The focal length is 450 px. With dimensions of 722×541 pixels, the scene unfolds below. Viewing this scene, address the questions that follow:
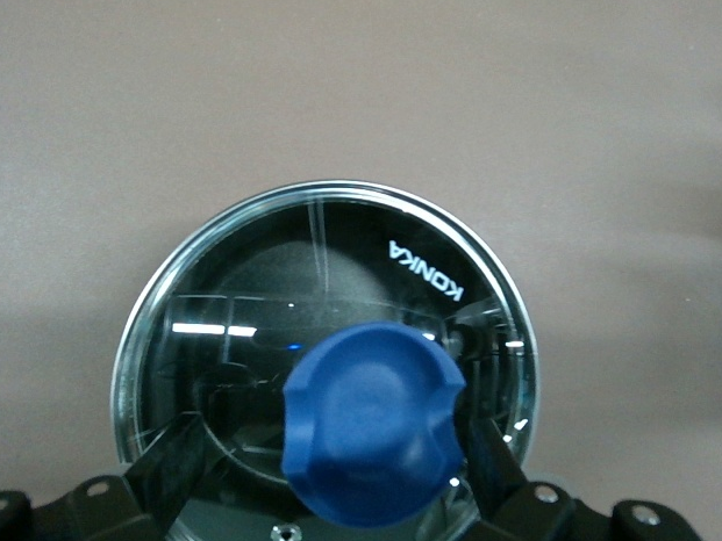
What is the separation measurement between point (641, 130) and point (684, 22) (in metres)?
0.09

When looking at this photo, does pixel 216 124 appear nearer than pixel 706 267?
Yes

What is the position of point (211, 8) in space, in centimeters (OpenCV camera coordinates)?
(-8.6, -15.1, 25.8)

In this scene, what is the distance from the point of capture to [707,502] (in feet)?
1.02

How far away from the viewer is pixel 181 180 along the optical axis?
251 millimetres

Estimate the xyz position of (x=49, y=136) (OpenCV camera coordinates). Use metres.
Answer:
(-0.165, -0.071, 0.238)

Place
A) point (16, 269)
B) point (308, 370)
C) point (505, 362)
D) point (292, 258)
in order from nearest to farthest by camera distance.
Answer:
point (308, 370) < point (505, 362) < point (292, 258) < point (16, 269)

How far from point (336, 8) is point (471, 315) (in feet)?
0.70

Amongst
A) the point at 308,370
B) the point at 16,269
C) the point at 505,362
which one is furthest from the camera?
the point at 16,269

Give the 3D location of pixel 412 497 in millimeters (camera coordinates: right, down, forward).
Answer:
(15, 67, 131)

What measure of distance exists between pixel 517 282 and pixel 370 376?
0.18m

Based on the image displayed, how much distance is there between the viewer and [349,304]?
0.639 ft

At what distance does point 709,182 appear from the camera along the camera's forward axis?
0.33 m

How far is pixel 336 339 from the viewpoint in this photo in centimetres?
12.6

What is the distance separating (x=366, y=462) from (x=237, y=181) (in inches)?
7.08

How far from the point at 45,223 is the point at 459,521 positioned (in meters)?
0.25

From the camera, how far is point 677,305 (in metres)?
0.32

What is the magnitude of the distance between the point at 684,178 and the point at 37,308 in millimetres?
421

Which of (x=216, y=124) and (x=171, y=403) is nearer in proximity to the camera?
(x=171, y=403)

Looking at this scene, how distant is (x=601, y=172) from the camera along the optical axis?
308mm

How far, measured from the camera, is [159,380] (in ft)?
0.56

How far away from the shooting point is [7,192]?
0.765 ft

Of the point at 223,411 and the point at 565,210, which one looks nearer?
the point at 223,411
